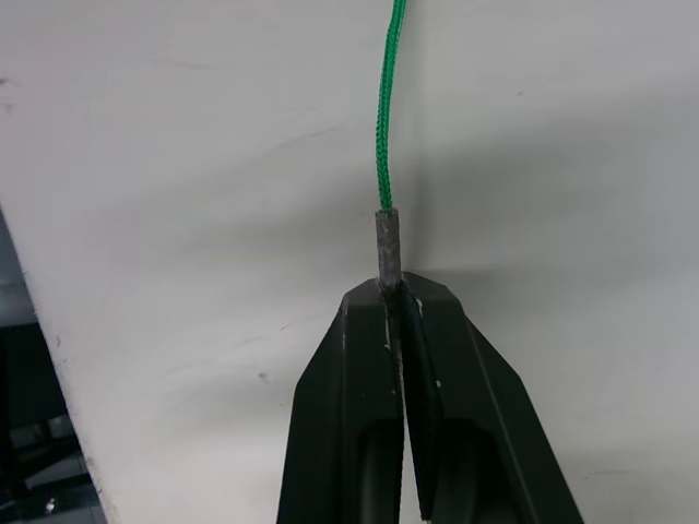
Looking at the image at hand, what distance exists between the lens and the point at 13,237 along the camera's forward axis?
0.371 feet

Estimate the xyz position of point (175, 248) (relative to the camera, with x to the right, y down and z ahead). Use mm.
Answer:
(-45, -3, 110)

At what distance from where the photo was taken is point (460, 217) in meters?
0.102

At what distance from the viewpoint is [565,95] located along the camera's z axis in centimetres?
10.0

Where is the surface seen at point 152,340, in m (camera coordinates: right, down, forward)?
(-0.052, 0.021, 0.112)

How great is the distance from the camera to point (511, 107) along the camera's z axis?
0.329 ft

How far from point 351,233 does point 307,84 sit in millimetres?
38

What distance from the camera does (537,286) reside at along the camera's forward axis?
0.102m

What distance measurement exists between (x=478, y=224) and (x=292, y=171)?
47 millimetres

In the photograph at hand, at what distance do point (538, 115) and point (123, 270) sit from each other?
111 mm

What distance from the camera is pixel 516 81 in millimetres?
100

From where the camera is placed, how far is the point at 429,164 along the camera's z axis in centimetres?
10.2

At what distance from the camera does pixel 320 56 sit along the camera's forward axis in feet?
0.336

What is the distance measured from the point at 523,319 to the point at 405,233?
0.035 meters

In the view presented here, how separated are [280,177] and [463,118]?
0.046 metres

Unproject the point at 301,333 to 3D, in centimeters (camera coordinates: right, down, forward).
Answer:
(-1.2, 1.9, 10.8)

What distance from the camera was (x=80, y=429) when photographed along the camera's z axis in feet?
0.375

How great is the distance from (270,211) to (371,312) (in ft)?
0.149
